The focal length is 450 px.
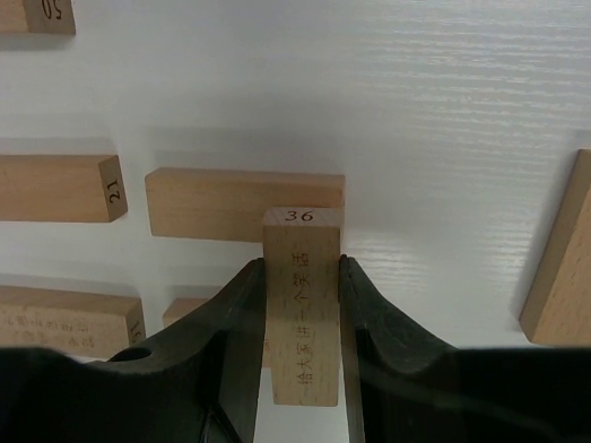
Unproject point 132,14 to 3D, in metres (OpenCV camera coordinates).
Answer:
(-0.058, -0.075, 0.161)

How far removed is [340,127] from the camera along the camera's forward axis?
164mm

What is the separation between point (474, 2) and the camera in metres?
0.141

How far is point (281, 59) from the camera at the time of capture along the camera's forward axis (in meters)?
0.158

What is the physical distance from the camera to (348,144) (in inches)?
6.52

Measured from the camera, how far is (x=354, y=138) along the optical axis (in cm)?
16.4

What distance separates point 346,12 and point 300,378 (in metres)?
0.129

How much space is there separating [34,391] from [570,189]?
17.1 centimetres

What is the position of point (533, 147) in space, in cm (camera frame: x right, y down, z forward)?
(8.6, -2.7, 15.5)

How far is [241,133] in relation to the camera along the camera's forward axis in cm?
17.1

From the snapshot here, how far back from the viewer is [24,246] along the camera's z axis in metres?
0.207

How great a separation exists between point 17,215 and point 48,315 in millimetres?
47

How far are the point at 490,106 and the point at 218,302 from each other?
115mm

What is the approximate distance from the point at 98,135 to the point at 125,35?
4.1 cm

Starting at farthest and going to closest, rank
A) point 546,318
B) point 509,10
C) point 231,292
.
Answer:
point 546,318
point 509,10
point 231,292

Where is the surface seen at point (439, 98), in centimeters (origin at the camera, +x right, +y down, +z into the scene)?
(5.1, -4.3, 15.4)

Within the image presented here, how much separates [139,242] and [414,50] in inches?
5.33

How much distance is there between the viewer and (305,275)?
14.5 cm

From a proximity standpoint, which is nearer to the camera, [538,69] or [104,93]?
[538,69]

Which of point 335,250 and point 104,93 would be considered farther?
point 104,93

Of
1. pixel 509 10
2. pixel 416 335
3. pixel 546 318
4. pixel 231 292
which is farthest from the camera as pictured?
pixel 546 318

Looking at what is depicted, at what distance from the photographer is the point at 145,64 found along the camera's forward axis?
0.548ft
